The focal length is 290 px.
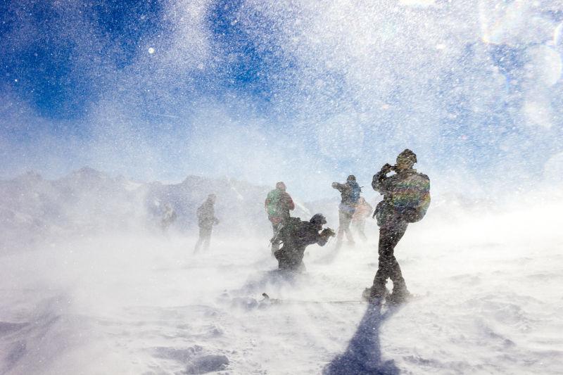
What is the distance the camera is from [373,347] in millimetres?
3186

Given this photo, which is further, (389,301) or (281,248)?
(281,248)

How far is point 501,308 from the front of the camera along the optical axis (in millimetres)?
3645

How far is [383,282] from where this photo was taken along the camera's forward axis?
4.59m

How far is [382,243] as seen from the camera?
458 cm

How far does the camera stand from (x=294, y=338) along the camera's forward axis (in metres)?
3.57

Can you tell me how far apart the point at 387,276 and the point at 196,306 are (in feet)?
10.4

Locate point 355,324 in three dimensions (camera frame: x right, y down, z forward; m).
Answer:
(0.98, 1.84, 3.83)

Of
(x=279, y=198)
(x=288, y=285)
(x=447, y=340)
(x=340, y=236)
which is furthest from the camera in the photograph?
(x=340, y=236)

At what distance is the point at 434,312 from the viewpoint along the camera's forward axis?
3.89 meters

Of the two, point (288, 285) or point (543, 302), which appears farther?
point (288, 285)

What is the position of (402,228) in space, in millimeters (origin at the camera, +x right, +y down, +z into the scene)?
(1868, 632, 4426)

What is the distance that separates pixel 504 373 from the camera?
8.22 feet

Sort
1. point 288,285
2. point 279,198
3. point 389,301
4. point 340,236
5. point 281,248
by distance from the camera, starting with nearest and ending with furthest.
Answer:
point 389,301 < point 288,285 < point 281,248 < point 279,198 < point 340,236

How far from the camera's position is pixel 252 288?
5.81 meters

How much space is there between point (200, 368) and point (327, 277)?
4116 millimetres

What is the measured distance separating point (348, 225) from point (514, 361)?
8.60 meters

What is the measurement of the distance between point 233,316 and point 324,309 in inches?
55.3

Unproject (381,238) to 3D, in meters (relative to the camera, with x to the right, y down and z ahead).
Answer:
(1.61, 0.82, 4.64)

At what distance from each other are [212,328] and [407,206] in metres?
3.34

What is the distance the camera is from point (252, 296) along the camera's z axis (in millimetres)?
5227

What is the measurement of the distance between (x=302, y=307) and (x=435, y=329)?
74.9 inches

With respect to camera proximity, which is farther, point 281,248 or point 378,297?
point 281,248
